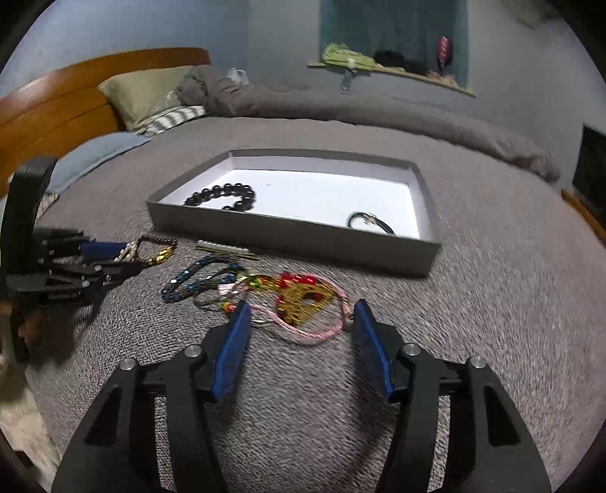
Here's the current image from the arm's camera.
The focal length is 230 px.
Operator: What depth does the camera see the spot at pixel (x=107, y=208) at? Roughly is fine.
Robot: About 11 inches
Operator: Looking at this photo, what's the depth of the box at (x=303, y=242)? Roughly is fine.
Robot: About 7 inches
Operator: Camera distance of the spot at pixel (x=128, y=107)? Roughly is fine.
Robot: About 29 inches
